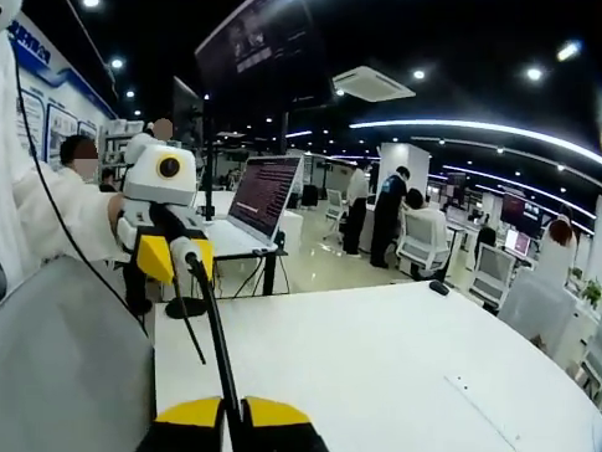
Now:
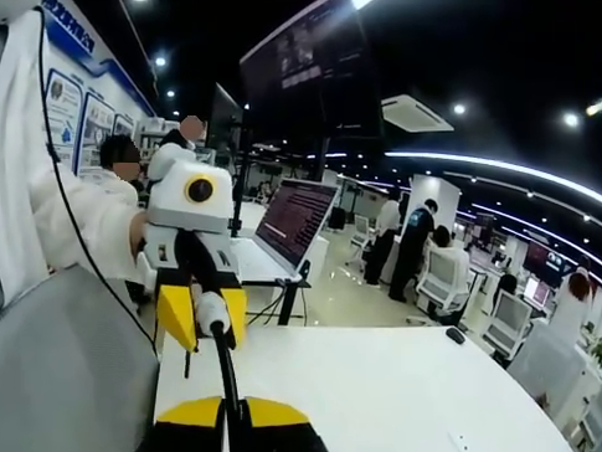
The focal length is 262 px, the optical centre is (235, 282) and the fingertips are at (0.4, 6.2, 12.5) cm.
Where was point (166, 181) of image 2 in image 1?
[139, 162]
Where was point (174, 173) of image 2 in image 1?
[145, 155]
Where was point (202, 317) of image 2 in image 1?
[178, 251]
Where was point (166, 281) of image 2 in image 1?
[145, 233]
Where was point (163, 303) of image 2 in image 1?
[143, 248]
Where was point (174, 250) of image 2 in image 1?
[149, 215]
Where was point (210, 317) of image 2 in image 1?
[184, 250]
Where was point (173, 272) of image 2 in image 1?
[150, 228]
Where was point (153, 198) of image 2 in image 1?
[128, 177]
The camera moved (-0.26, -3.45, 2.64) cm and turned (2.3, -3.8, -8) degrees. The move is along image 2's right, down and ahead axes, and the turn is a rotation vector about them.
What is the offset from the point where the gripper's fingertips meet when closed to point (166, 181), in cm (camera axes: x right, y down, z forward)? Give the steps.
In image 1: (139, 162)
Lens distortion: too large to triangulate
Depth ≈ 21.8 cm
Right of the camera ≈ -6.2 cm
Down from the camera ≈ -9.0 cm
Offset = (right, down, depth) − fingertips = (-6.2, -9.0, 21.8) − (0.4, 6.2, 12.5) = (-6.6, -15.2, 9.3) cm
Is that point where the fingertips would close? no
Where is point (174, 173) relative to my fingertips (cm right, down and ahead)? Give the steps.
In image 1: (145, 155)
Lens distortion: too large to triangulate
Depth ≈ 21.4 cm
Right of the camera ≈ -5.4 cm
Down from the camera ≈ -9.7 cm
Offset = (right, down, depth) − fingertips = (-5.4, -9.7, 21.4) − (0.4, 6.2, 12.5) = (-5.8, -15.9, 8.9) cm
Is that point where the fingertips would close? no
